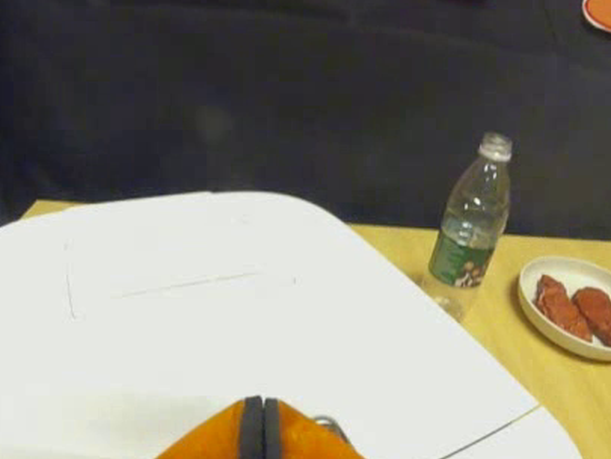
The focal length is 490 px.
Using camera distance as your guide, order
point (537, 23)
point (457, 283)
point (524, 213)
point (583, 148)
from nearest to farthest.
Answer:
point (457, 283) → point (537, 23) → point (583, 148) → point (524, 213)

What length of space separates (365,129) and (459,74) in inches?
6.11

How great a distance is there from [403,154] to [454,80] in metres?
0.14

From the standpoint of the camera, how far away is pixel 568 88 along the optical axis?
59.4 centimetres

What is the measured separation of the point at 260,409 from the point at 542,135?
0.65m

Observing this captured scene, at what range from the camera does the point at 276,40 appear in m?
0.57

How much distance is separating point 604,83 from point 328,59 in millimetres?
416

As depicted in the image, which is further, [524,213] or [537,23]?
[524,213]

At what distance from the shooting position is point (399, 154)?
663mm

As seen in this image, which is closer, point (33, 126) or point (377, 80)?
point (377, 80)

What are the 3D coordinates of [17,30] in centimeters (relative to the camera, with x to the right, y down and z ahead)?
(-41.9, -33.6, 56.3)

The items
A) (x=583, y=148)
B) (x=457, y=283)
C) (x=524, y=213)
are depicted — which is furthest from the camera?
(x=524, y=213)

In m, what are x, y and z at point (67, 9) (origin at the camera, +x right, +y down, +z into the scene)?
(-0.324, -0.349, 0.545)

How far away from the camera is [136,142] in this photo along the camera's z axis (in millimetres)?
664

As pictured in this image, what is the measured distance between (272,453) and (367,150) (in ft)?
1.92

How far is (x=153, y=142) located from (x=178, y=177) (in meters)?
0.07

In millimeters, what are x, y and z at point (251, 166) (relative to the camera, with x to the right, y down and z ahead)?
(-77, -102, 679)

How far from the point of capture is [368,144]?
654 mm

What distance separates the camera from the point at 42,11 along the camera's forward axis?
545 millimetres

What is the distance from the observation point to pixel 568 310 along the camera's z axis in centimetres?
49.9

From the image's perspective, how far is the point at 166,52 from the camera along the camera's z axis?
580 millimetres

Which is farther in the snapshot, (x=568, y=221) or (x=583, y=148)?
(x=568, y=221)

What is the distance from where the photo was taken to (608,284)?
0.55m
